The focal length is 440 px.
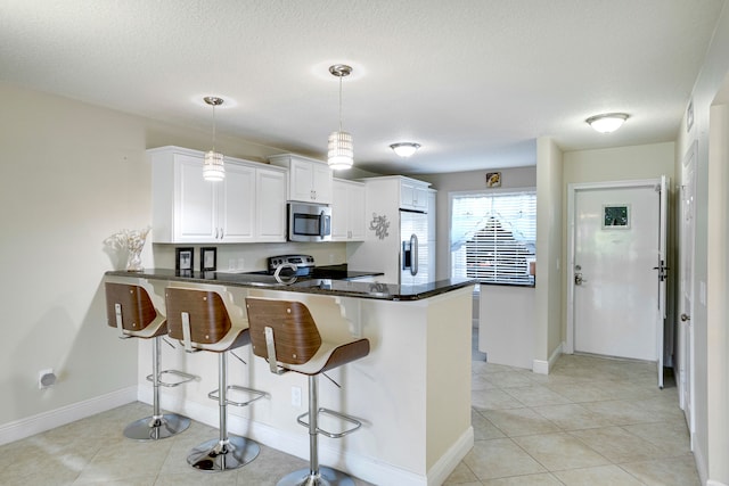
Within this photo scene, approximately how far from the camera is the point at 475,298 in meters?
6.83

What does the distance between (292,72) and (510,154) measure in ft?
11.3

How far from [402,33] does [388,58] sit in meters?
0.31

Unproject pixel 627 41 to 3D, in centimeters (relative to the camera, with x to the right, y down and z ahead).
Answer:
(137, -105, 231)

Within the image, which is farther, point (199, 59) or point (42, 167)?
point (42, 167)

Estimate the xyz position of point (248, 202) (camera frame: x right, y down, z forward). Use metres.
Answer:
(-1.13, -0.40, 4.32)

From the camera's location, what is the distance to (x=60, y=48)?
2406mm

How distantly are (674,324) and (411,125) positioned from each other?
11.3 ft

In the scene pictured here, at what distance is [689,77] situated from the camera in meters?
2.82

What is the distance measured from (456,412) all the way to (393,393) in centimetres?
53

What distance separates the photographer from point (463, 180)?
688 centimetres

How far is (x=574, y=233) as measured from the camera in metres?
5.20

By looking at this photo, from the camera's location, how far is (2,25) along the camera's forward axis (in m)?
2.16

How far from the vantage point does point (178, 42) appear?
2318 mm

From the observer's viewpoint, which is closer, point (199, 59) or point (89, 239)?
point (199, 59)

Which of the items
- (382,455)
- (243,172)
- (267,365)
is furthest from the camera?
(243,172)

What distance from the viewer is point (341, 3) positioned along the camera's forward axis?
6.39 ft

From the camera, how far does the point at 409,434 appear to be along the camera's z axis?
2.34 meters

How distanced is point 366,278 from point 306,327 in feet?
11.4

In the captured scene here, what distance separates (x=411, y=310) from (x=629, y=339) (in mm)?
3874

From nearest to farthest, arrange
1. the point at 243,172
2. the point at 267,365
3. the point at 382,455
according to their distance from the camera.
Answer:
the point at 382,455 → the point at 267,365 → the point at 243,172

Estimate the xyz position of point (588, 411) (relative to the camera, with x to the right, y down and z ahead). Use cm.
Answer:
(177, 133, 351)
